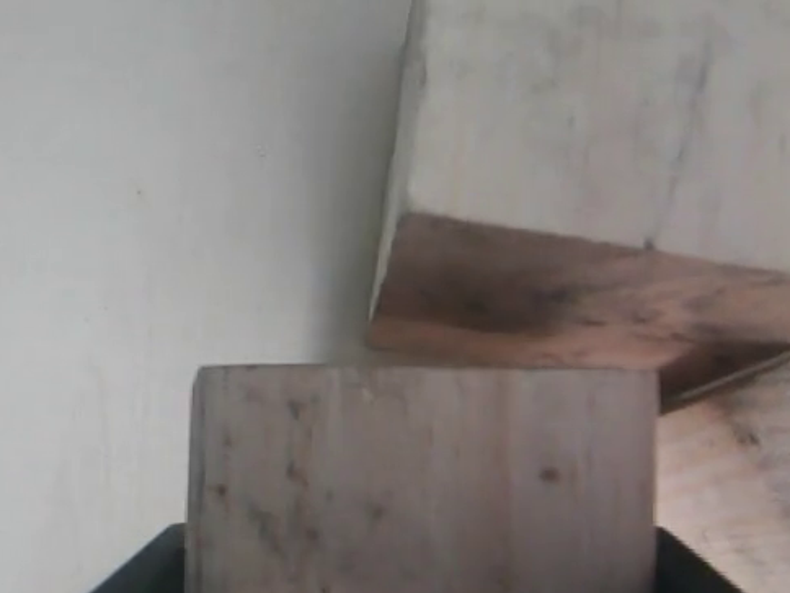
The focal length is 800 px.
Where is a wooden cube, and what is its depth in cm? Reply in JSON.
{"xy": [423, 492], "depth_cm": 9.4}
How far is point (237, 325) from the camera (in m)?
0.188
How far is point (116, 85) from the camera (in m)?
0.198
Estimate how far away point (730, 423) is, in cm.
13.9
